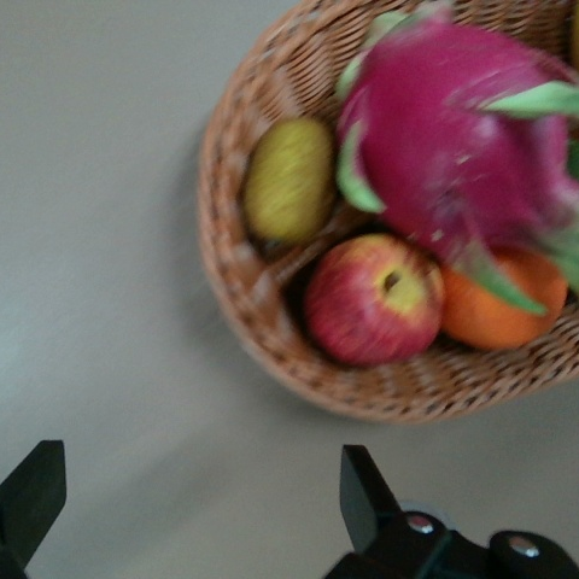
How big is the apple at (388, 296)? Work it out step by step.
Real span: about 7.3 cm
Opposite edges: (304, 309), (442, 288)
Apparent span = sqrt((442 - 304)^2 + (309 - 288)^2) = 140 px
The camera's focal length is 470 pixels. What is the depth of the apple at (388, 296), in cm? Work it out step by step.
Distance from the camera = focal length * real span / apparent span = 470 * 7.3 / 140 = 24.5 cm
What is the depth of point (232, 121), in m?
0.238
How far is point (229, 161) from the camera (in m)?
0.242
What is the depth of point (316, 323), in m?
0.253
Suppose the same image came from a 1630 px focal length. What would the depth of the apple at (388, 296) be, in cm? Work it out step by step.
Distance from the camera = focal length * real span / apparent span = 1630 * 7.3 / 140 = 85.0 cm
